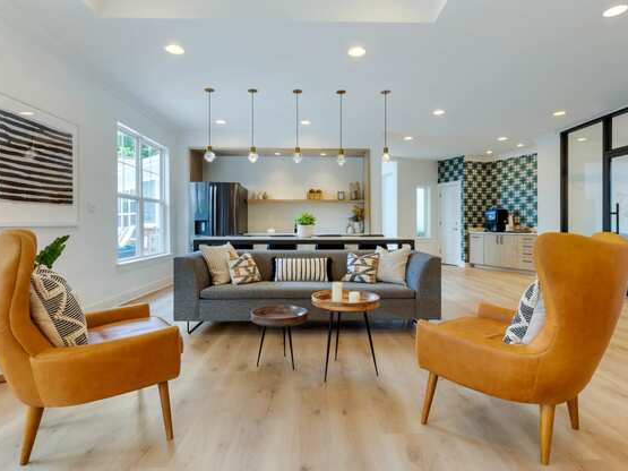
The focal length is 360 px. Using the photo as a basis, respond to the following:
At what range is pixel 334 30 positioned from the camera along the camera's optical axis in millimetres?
3028

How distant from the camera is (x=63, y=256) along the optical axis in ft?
11.3

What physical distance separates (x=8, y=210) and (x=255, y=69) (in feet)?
8.40

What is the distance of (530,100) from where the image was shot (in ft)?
15.6

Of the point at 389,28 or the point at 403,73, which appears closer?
the point at 389,28

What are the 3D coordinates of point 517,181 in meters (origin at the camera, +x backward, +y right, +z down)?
(-8.15, 4.60, -1.22)

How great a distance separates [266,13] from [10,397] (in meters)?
3.17

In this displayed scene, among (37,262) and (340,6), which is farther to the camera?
(340,6)

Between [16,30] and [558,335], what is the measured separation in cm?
423

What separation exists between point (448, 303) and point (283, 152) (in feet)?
13.4

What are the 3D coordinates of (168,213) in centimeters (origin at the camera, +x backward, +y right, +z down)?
(-603, -248, -37)

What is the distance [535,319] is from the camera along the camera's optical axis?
1.56m

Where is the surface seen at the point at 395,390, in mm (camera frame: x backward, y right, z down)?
(-2205, 500, 950)

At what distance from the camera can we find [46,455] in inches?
61.3

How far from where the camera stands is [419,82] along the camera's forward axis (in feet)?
13.5

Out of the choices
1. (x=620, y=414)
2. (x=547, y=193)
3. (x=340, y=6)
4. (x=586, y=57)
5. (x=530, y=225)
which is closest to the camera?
(x=620, y=414)

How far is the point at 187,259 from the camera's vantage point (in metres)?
3.25

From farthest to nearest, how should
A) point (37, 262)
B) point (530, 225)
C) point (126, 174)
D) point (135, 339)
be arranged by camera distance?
point (530, 225), point (126, 174), point (37, 262), point (135, 339)

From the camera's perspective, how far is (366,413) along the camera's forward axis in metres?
1.93

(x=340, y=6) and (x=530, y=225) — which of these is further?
(x=530, y=225)

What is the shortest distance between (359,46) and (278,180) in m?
4.29

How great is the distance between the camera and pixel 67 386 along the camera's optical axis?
1471 mm

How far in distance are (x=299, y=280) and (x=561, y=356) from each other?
2514 millimetres
